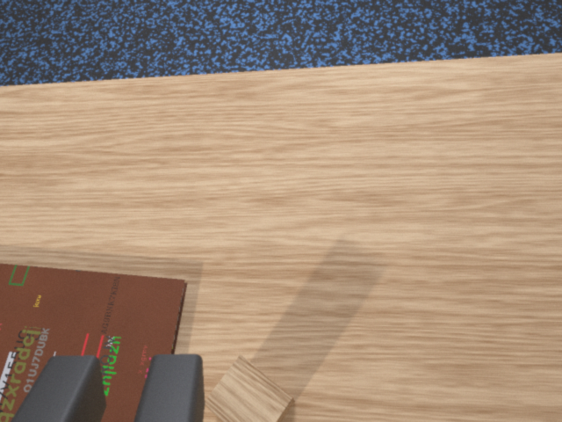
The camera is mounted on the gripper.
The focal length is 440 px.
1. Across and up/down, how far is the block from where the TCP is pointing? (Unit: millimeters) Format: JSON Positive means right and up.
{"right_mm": 31, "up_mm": -114}
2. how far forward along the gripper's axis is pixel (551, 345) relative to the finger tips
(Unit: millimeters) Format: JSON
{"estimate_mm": 157}
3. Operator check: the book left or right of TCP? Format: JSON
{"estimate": "left"}
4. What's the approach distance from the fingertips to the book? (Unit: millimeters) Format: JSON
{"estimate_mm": 199}
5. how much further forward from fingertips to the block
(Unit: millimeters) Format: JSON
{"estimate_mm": 118}
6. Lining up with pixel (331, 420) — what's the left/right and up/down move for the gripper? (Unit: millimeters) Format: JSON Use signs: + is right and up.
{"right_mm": 86, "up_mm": -154}
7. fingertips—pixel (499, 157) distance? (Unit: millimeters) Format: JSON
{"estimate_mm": 352}
